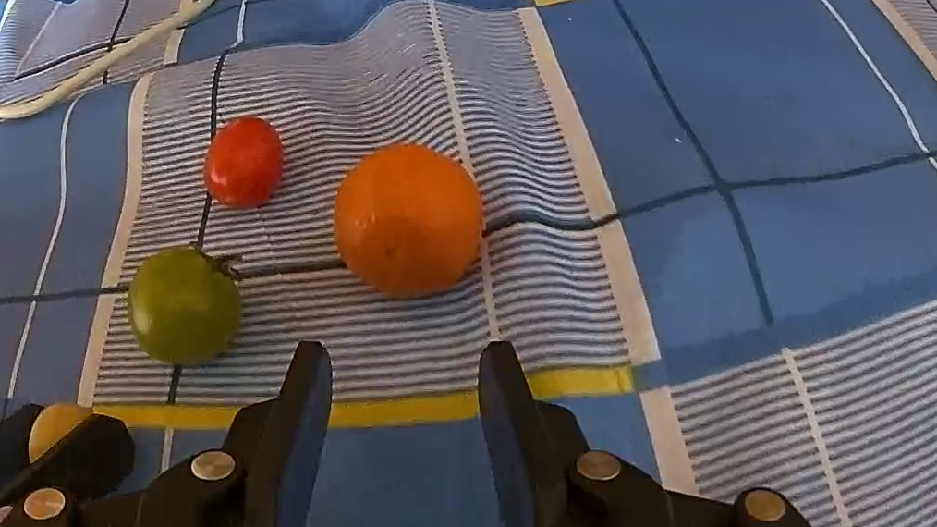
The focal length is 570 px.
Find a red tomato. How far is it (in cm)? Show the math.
Location: (243, 158)
Endpoints: (243, 118), (243, 206)
Apparent size = 206 - 118 = 88 px
Actual size: about 2.9 cm
Distance from the camera = focal length * actual size / apparent size = 570 * 2.9 / 88 = 18.8 cm
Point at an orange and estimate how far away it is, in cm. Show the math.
Location: (407, 208)
Endpoints: (407, 143), (407, 297)
Apparent size = 297 - 143 = 154 px
Actual size: about 3.9 cm
Distance from the camera = focal length * actual size / apparent size = 570 * 3.9 / 154 = 14.4 cm
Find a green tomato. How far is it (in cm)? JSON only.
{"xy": [182, 296], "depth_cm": 14.2}
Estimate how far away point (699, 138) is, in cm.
16.3
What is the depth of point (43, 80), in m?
0.268
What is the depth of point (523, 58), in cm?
20.0
